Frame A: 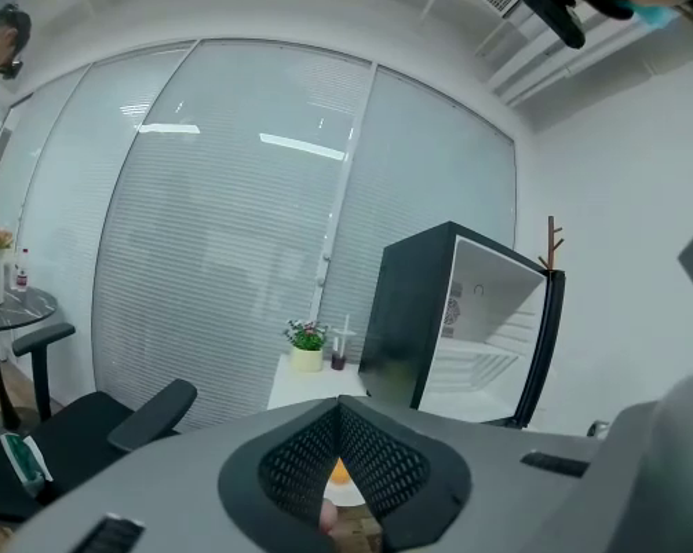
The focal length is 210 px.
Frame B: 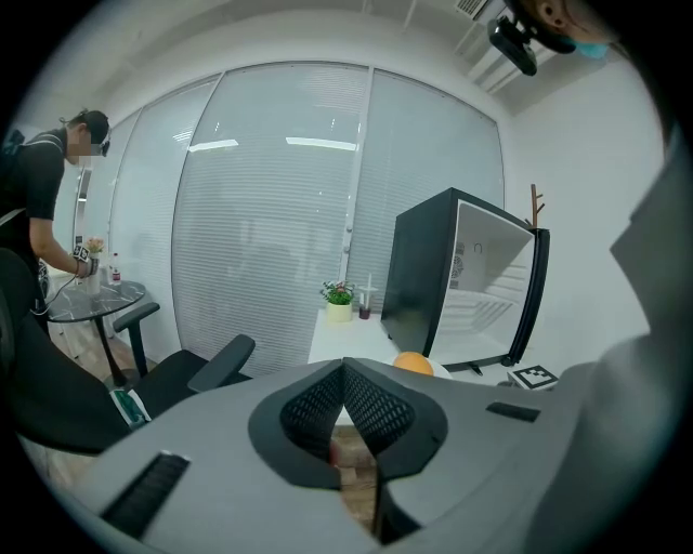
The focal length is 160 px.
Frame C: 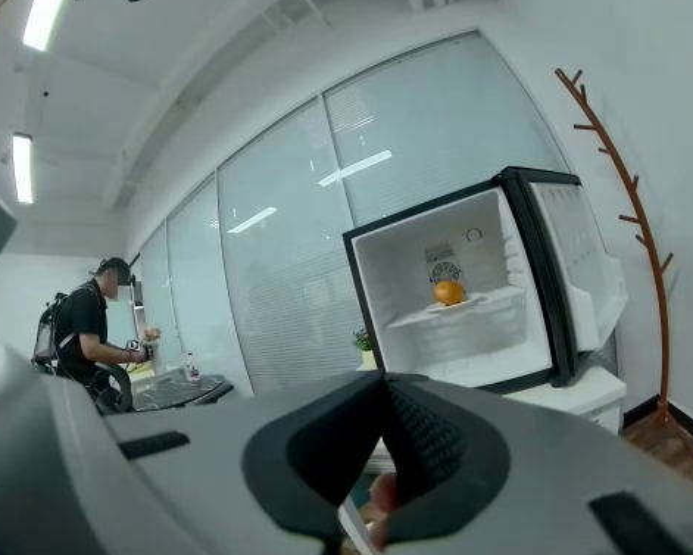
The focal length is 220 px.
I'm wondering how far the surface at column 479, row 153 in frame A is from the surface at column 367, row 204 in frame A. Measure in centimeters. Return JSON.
{"value_cm": 86.3}
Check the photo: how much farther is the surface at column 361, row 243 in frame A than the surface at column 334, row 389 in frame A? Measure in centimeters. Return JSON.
{"value_cm": 29.9}
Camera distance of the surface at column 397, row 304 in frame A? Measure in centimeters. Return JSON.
{"value_cm": 53.1}
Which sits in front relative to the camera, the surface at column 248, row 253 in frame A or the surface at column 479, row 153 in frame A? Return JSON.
{"value": "surface at column 248, row 253 in frame A"}
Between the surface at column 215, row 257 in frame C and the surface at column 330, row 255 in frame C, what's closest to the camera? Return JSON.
{"value": "surface at column 330, row 255 in frame C"}
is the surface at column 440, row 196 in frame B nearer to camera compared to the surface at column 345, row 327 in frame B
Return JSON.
{"value": true}
